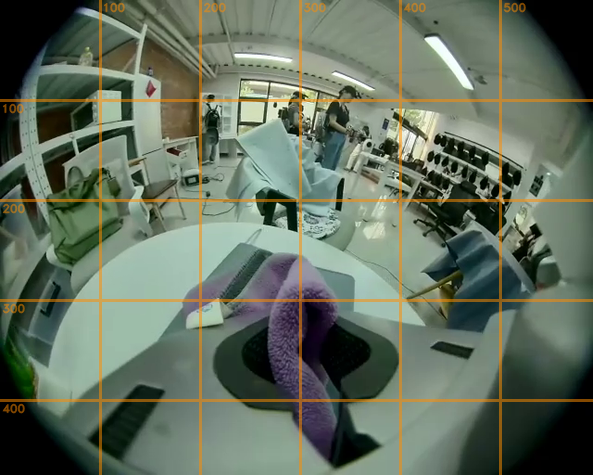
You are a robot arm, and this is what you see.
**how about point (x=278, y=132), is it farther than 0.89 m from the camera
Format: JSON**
{"result": false}

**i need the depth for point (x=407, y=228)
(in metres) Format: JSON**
{"result_m": 1.79}

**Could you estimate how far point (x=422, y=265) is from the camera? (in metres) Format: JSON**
{"result_m": 1.21}

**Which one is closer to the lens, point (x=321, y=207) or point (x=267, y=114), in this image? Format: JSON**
{"result": "point (x=321, y=207)"}

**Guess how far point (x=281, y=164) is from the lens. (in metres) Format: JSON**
{"result_m": 0.58}

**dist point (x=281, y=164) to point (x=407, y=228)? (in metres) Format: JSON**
{"result_m": 2.10}

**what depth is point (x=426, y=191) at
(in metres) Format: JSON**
{"result_m": 2.26}

